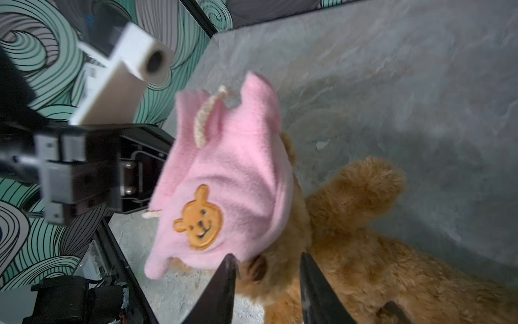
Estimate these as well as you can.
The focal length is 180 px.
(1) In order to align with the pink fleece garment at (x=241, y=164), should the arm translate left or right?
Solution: left
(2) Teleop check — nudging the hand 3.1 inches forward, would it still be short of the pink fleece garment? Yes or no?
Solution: No.
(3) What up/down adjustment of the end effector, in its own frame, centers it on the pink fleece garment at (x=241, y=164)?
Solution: 1.3 inches up.
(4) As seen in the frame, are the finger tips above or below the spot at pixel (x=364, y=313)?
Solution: Above.
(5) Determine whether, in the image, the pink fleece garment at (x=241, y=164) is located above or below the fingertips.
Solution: Above.
